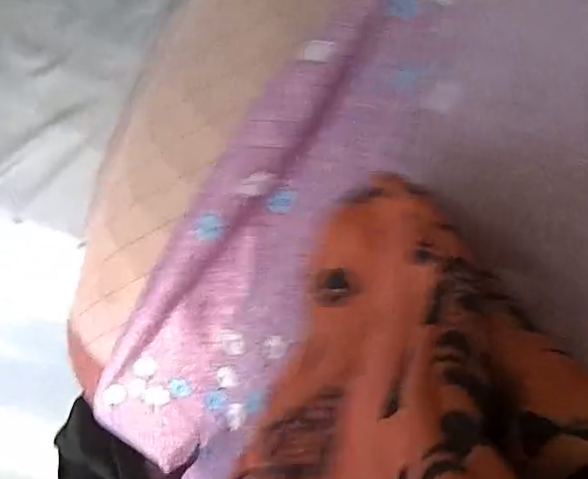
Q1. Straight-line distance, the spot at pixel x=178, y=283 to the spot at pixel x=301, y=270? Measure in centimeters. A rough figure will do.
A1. 16 cm

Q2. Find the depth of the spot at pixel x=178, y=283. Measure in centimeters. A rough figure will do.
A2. 46 cm

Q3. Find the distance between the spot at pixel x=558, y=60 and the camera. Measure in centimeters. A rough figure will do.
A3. 18 cm

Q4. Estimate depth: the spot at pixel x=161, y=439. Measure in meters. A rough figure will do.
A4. 0.52 m

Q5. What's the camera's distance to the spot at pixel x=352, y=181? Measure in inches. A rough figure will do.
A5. 13 in

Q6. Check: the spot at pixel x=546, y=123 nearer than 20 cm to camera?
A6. yes

